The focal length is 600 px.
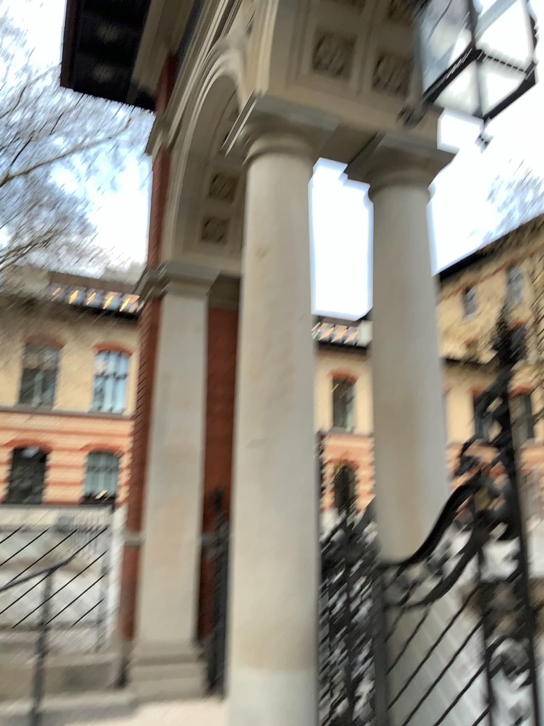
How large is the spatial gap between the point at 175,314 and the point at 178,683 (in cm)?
273

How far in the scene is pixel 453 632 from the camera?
2.53m

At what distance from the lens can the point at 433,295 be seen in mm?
3102

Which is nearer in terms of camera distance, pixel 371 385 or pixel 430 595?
pixel 430 595

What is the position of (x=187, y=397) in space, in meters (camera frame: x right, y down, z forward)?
(-0.67, 0.33, 4.81)

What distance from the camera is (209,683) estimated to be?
4.34 meters

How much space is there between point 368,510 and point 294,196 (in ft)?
5.13

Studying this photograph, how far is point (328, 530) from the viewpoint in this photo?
2.82 m

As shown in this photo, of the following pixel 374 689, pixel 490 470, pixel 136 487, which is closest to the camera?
pixel 490 470

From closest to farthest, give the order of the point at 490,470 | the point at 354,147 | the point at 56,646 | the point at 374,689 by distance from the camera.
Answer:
1. the point at 490,470
2. the point at 374,689
3. the point at 354,147
4. the point at 56,646

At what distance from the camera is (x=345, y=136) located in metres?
3.24

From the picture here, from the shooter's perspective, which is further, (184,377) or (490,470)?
(184,377)

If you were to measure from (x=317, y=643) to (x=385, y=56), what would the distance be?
301 cm

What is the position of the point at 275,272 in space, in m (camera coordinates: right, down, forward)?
(0.02, -0.40, 2.87)

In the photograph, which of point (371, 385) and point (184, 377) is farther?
point (184, 377)

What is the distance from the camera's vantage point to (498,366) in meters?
1.98

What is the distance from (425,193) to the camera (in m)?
3.34

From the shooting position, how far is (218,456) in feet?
15.6

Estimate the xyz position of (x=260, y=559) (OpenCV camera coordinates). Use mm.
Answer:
(-42, 847, 2508)

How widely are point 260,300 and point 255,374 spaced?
14.1 inches

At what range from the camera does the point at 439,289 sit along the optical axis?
298 cm

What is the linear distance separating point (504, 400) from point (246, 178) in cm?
181

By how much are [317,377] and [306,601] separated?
992 mm
